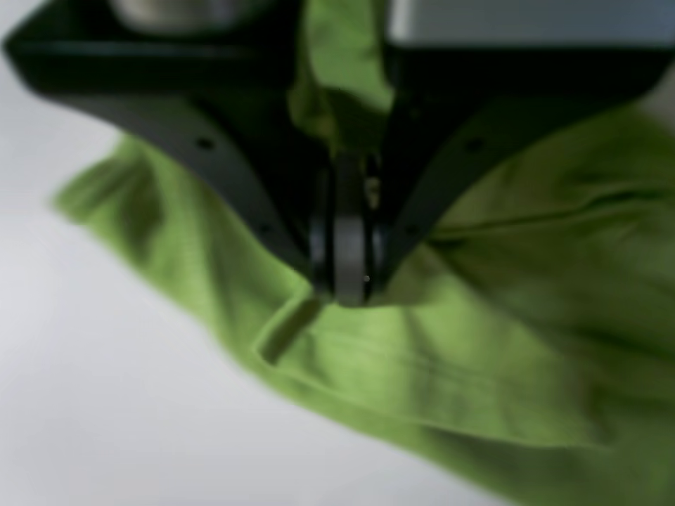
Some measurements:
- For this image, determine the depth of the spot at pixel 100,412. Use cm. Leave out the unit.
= 12.0
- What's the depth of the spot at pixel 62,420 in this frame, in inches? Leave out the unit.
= 4.6
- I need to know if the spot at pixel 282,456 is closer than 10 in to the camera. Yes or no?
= yes
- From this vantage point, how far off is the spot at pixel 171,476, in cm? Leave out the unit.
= 12.1
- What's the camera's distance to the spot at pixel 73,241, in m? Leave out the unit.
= 0.129
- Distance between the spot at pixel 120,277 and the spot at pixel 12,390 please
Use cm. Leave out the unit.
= 4.4
